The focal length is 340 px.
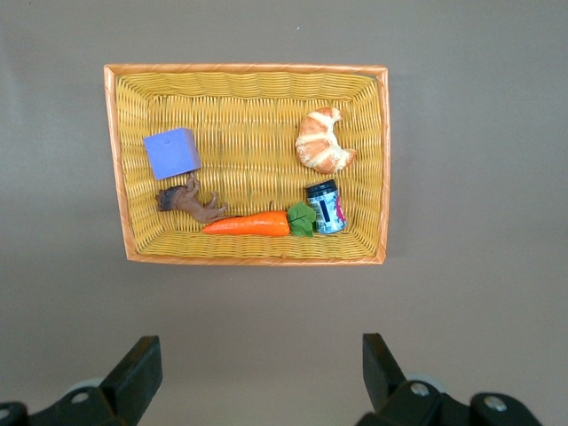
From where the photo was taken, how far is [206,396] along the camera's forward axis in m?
0.618

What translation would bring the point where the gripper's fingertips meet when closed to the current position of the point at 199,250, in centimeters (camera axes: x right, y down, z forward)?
(-12.3, -0.4, 36.3)

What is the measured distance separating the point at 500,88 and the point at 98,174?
2.143 ft

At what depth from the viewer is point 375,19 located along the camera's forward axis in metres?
0.514

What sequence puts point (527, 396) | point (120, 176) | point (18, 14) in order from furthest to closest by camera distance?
1. point (527, 396)
2. point (18, 14)
3. point (120, 176)

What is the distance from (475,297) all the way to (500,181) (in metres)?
0.201

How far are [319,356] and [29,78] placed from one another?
65.8cm

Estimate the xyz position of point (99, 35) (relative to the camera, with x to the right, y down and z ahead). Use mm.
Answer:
(-286, -274, 522)

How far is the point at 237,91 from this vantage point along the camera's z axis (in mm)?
512

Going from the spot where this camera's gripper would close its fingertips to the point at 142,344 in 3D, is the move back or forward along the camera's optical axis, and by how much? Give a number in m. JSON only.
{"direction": "back", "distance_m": 0.026}

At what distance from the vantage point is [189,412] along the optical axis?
624 millimetres

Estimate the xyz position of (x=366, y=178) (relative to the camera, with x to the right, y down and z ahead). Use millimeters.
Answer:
(123, -54, 526)

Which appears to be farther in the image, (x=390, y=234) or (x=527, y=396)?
(x=527, y=396)

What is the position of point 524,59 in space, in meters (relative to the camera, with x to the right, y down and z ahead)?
(0.365, -0.238, 0.521)

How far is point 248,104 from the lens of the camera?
0.533 meters

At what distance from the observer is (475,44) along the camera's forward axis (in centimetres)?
51.8

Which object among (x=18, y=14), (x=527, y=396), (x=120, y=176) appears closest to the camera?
(x=120, y=176)

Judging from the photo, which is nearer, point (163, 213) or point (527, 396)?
point (163, 213)

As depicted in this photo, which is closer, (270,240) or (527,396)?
(270,240)

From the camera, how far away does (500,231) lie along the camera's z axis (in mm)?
566

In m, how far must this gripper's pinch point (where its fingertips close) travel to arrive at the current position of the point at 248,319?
0.451

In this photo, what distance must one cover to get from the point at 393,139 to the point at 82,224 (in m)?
0.530

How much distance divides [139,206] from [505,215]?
1.924 feet

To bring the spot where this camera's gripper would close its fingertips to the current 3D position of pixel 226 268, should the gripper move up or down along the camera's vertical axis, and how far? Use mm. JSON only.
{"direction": "down", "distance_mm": 31}

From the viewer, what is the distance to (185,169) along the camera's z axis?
493mm

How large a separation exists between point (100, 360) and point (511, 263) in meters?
0.735

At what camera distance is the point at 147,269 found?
0.581m
